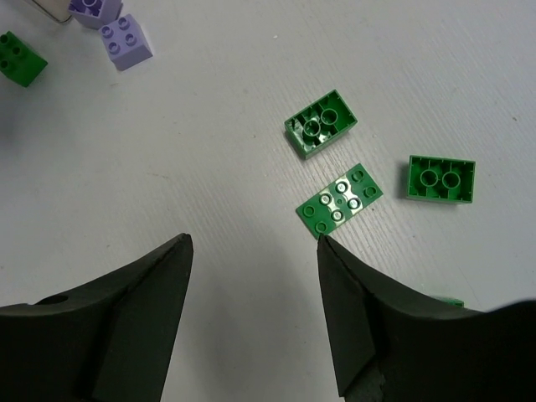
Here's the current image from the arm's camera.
Question: i need the depth for the green lego at pixel column 438, row 179
A. 6.3 centimeters
B. 24.6 centimeters
C. 48.8 centimeters
D. 12.4 centimeters
Answer: B. 24.6 centimeters

Question: Figure out the length of the green brick at pixel column 354, row 190.
A. 3.9 centimeters
B. 6.4 centimeters
Answer: B. 6.4 centimeters

Question: What's the minimum gripper opening that fits around the green brick at pixel column 354, row 190?
A. 1.8 centimeters
B. 3.0 centimeters
Answer: B. 3.0 centimeters

Question: how wide is the green lego at pixel column 438, row 179, more than 8 centimeters?
A. No
B. Yes
Answer: A. No

